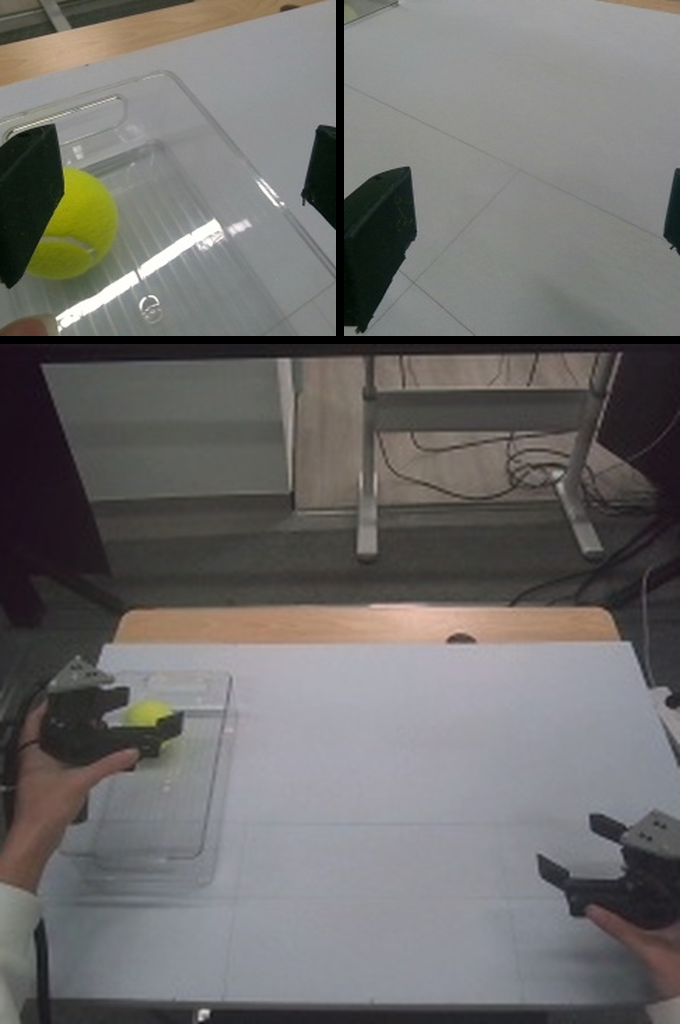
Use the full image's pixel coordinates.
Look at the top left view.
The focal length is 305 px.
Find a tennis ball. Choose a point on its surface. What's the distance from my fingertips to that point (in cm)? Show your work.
Where the fingertips would meet: pixel (178, 155), depth: about 10.8 cm
Tennis ball: pixel (72, 224), depth: about 15.8 cm
Forward = object depth - fingertip depth = 15.8 - 10.8 = 5.0 cm
Right of the fingertips: about -5.3 cm
Down from the fingertips: about 3.4 cm
Straight-line distance = sqrt(forward^2 + right^2 + down^2) = sqrt(5.0^2 + (-5.3)^2 + 3.4^2) = 8.0 cm
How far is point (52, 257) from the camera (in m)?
0.160
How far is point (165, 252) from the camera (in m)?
0.216
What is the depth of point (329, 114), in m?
0.317
